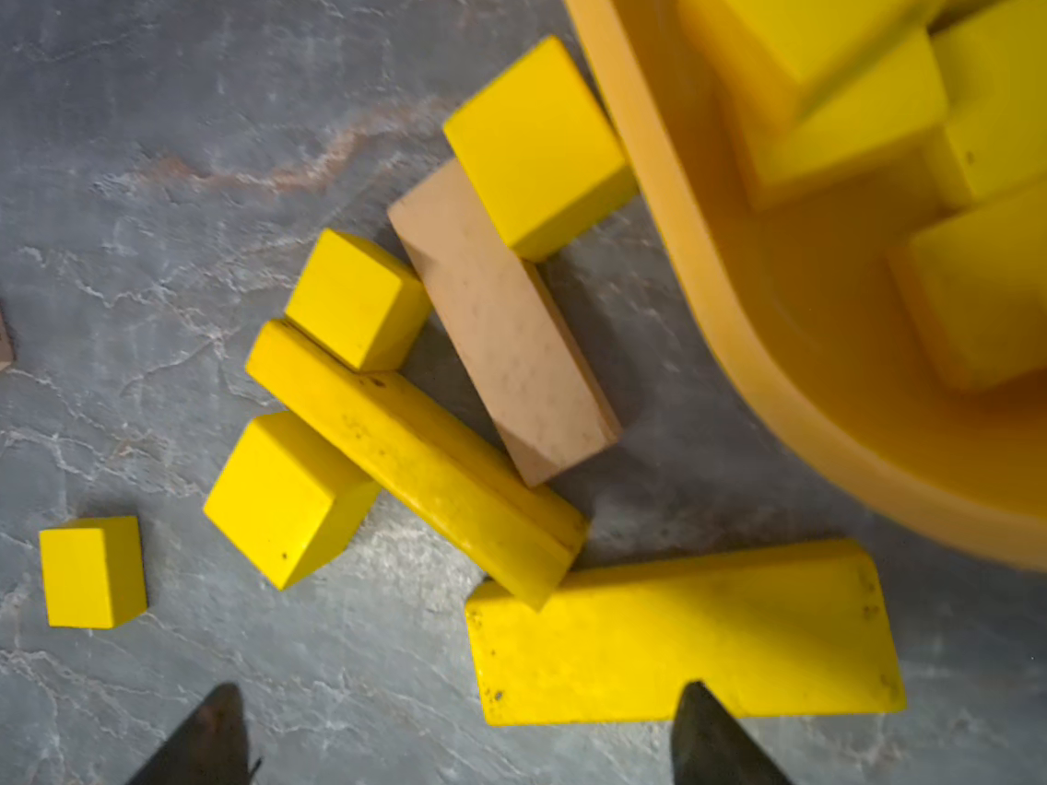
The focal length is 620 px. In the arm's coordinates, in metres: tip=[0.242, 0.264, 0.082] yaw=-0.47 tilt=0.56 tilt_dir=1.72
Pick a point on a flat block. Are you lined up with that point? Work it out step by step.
Flat block: pixel (684, 634)
Spot straight below the gripper: (536, 598)
Offset right in the image ≈ 0.034 m
Offset up in the image ≈ -0.004 m
Image right, in the arm's axes = (cos(yaw), sin(yaw)) = (cos(-0.47), sin(-0.47)) = (0.892, -0.453)
Image up, in the arm's axes = (-sin(yaw), cos(yaw)) = (0.453, 0.892)
Move = offset right × image right + offset up × image up = 0.034 × (0.892, -0.453) + (-0.004) × (0.453, 0.892) = (0.029, -0.019) m
Goal = tip + move = (0.242, 0.264) + (0.029, -0.019) = (0.271, 0.245) m
Distance to move = √(0.029² + (-0.019)²) = 0.035 m
Lined up (within 0.02 m)? 0.035 ≥ 0.02, so no
